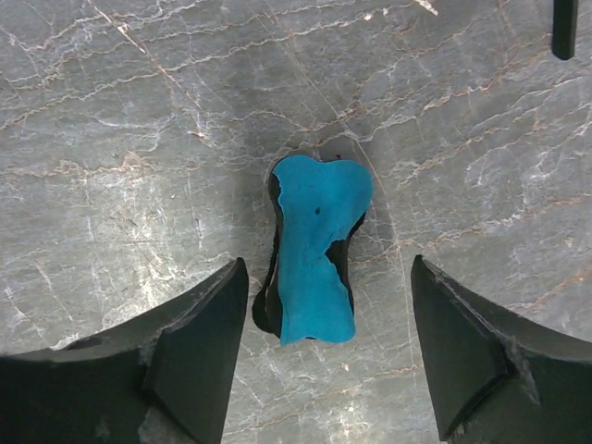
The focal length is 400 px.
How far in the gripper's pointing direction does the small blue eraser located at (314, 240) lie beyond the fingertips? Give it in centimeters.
0.5 cm
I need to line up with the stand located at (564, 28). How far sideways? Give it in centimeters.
Right by 9.2 cm
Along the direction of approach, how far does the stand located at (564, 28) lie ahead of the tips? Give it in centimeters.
7.7 cm
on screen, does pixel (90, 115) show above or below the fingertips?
Above
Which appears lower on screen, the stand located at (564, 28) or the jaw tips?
The jaw tips
